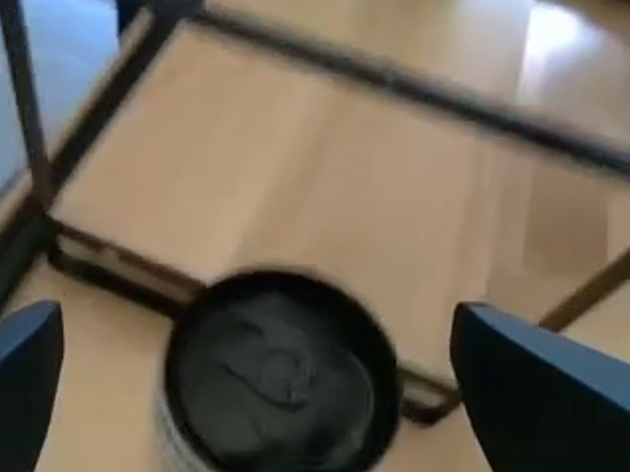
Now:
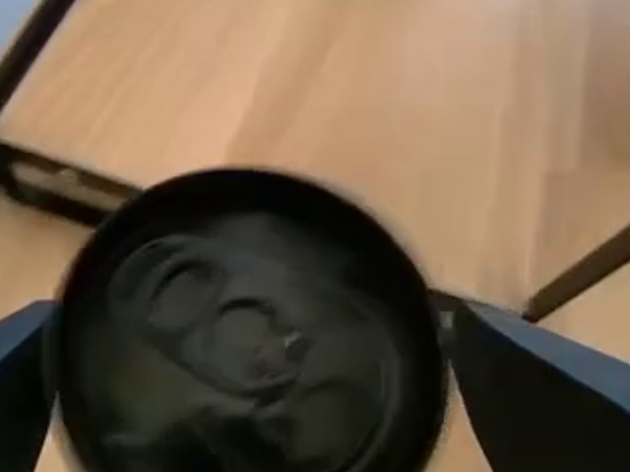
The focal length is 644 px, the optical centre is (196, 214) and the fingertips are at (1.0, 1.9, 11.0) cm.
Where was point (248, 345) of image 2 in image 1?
[283, 376]
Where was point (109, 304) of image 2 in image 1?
[200, 344]
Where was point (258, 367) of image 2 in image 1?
[288, 390]
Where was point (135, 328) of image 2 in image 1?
[216, 359]
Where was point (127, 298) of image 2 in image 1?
[211, 341]
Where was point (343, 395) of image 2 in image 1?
[338, 412]
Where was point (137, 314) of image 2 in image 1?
[218, 351]
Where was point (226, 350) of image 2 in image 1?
[270, 377]
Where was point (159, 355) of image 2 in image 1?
[232, 376]
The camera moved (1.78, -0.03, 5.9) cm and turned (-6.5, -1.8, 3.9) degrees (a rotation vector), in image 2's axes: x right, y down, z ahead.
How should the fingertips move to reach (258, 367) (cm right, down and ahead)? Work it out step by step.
Match in image 1: (288, 390)
Lens distortion: small
With the camera's turn undone = (288, 390) rotated by (6.5, 1.8, -3.9) degrees = (315, 307)
Disparity in y = 307 − 367 = -60 px
Pixels from centre = 307 − 214 = 93 px
Depth = (focal length × move down − pixels from centre × move ahead) ÷ disparity = (644 × (-0.03) − 93 × 5.9) ÷ (-60) = (-19.32 − 548.7) ÷ (-60) = -568.02 ÷ (-60) = 9.5 cm
Right of the camera = (x − centre x) × depth ÷ focal length = (258 − 196) × 9.5 ÷ 644 = 0.9 cm
Down from the camera = (y − centre y) × depth ÷ focal length = (367 − 214) × 9.5 ÷ 644 = 2.3 cm
From the fingertips = (right, down, depth) − fingertips = (0.9, 2.3, 9.5) − (1.0, 1.9, 11.0) = (-0.1, 0.4, -1.5) cm
Between the fingers? yes
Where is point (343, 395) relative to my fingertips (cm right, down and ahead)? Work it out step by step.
Match in image 1: (338, 412)
Lens distortion: small
With the camera's turn undone = (338, 412) rotated by (6.5, 1.8, -3.9) degrees = (366, 325)
Disparity in y = 325 − 395 = -70 px
Pixels from centre = 325 − 214 = 111 px
Depth = (focal length × move down − pixels from centre × move ahead) ÷ disparity = (644 × (-0.03) − 111 × 5.9) ÷ (-70) = (-19.32 − 654.9) ÷ (-70) = -674.22 ÷ (-70) = 9.6 cm
Right of the camera = (x − centre x) × depth ÷ focal length = (343 − 196) × 9.6 ÷ 644 = 2.2 cm
Down from the camera = (y − centre y) × depth ÷ focal length = (395 − 214) × 9.6 ÷ 644 = 2.7 cm
From the fingertips = (right, down, depth) − fingertips = (2.2, 2.7, 9.6) − (1.0, 1.9, 11.0) = (1.2, 0.8, -1.4) cm
Between the fingers? yes
